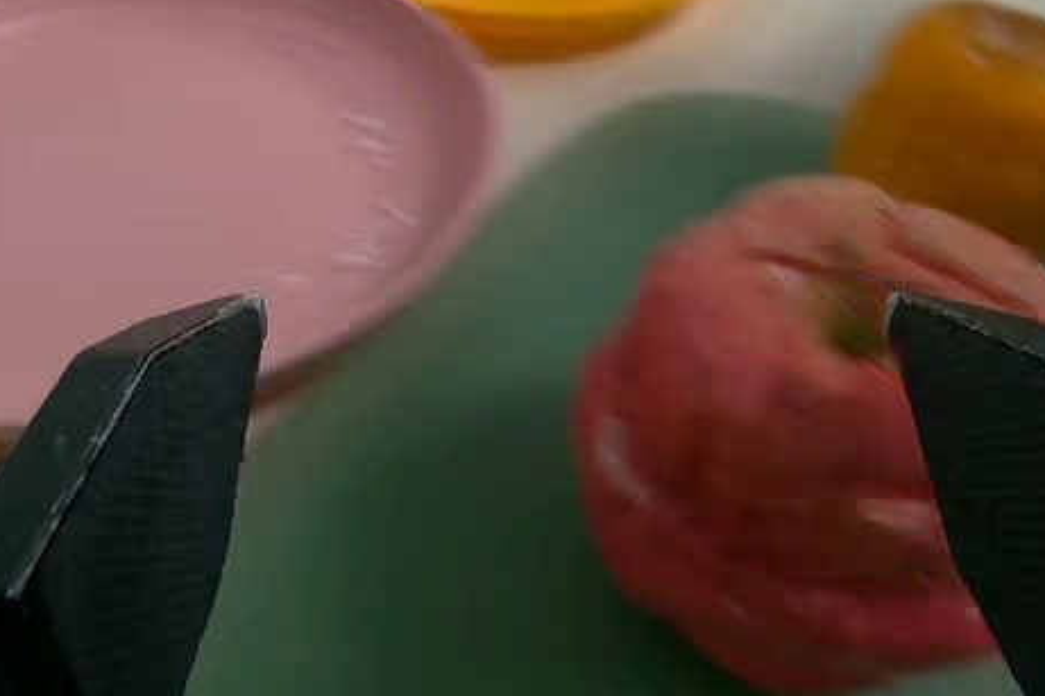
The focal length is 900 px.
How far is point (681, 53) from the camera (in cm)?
31.5
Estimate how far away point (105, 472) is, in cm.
6.5
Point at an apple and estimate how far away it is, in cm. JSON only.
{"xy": [812, 429], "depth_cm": 11.2}
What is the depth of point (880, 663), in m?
0.122
